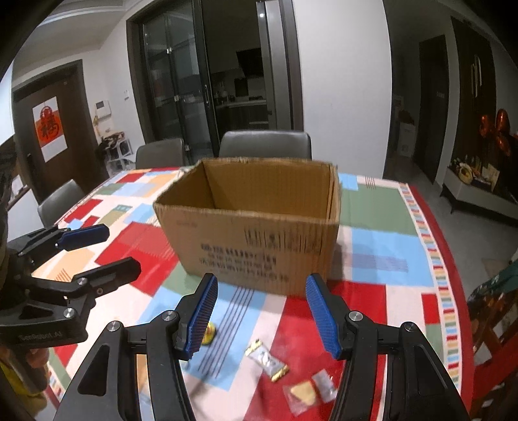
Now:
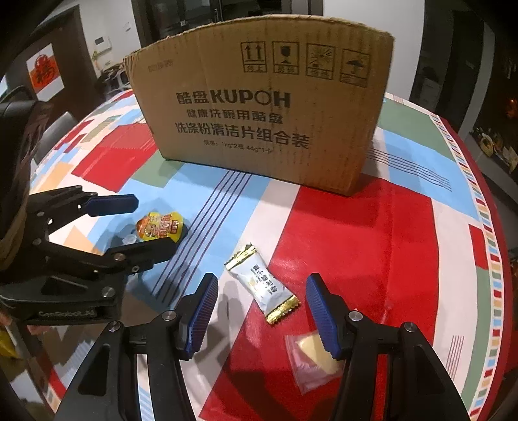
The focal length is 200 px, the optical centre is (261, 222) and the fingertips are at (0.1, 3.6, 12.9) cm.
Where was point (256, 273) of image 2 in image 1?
[263, 355]
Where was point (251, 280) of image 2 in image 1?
[260, 360]
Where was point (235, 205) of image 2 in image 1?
[246, 313]
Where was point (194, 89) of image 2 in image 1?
[214, 245]
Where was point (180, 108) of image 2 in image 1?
[203, 251]
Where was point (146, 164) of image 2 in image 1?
[172, 275]
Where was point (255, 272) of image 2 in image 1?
[262, 355]
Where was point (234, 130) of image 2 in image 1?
[242, 269]
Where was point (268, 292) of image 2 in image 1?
[271, 365]
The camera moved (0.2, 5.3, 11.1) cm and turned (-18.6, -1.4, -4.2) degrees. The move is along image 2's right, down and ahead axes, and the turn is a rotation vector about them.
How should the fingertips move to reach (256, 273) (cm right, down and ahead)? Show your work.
In image 1: (263, 355)
Lens distortion: too large to triangulate
Estimated depth ~ 13.5 cm
Right of the camera = (x - centre x) * depth / focal length = (256 - 261) * 13.5 / 200 = -0.3 cm
Down from the camera = (y - centre y) * depth / focal length = (273 - 222) * 13.5 / 200 = 3.4 cm
Offset = (right, down, depth) - fingertips = (-0.3, 3.4, 13.5) - (0.1, 3.6, 12.9) = (-0.4, -0.2, 0.6) cm
Between the fingers? maybe
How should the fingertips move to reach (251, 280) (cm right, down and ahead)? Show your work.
In image 1: (260, 360)
Lens distortion: too large to triangulate
Estimated depth ~ 13.3 cm
Right of the camera = (x - centre x) * depth / focal length = (251 - 261) * 13.3 / 200 = -0.7 cm
Down from the camera = (y - centre y) * depth / focal length = (280 - 222) * 13.3 / 200 = 3.9 cm
Offset = (right, down, depth) - fingertips = (-0.7, 3.9, 13.3) - (0.1, 3.6, 12.9) = (-0.8, 0.3, 0.4) cm
Between the fingers? yes
